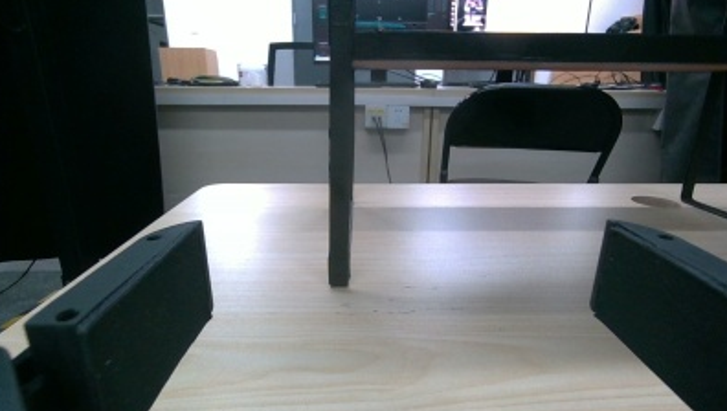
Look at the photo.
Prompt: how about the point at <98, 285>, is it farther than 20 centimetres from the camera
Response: No

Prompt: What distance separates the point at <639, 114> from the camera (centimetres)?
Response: Around 148.3 centimetres

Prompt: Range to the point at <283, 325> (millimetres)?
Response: Around 237 millimetres

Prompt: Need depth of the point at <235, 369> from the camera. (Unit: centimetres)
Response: Around 19.8 centimetres

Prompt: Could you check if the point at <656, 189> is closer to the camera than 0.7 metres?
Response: Yes

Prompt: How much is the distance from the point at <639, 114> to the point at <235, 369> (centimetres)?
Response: Around 173.9 centimetres

